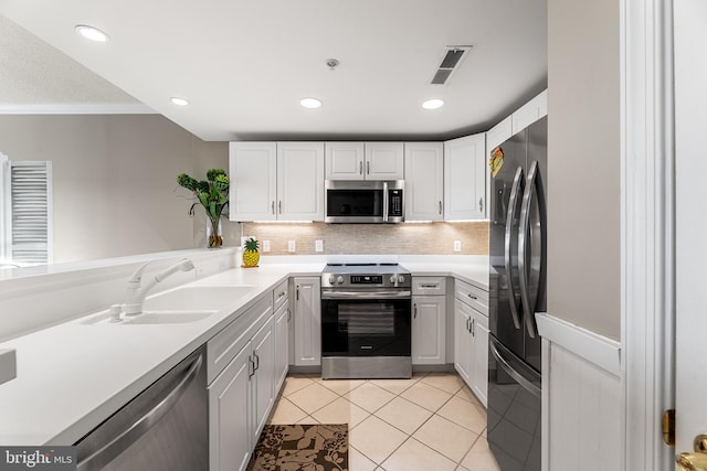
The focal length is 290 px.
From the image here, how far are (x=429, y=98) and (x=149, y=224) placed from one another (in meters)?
3.16

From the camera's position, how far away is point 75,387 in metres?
0.64

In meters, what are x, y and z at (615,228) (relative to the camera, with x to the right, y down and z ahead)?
(0.58, -0.01, 0.65)

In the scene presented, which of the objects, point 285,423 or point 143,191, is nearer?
point 285,423

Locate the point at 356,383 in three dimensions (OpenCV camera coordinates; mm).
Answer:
(23, 1251, 2465)

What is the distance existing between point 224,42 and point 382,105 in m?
1.18

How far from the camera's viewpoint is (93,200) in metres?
3.23

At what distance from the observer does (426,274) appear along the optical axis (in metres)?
2.58

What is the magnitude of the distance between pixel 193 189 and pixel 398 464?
9.09 ft

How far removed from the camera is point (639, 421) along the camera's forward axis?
0.56m

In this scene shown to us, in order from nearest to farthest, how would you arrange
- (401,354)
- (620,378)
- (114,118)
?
(620,378)
(401,354)
(114,118)

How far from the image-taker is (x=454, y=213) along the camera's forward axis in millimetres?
2865

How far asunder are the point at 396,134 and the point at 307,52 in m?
1.50

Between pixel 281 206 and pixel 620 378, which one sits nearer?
pixel 620 378

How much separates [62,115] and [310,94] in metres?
3.14

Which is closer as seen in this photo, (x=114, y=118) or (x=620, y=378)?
(x=620, y=378)

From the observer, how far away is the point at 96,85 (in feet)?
9.20

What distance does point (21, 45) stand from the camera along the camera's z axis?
7.33 feet

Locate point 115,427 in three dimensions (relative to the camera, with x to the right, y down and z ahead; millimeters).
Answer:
(-515, 416, 631)

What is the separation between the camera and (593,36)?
710mm

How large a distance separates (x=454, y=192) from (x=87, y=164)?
13.0 ft

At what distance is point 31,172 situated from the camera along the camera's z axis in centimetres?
324

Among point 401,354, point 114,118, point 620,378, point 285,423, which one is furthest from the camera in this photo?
point 114,118
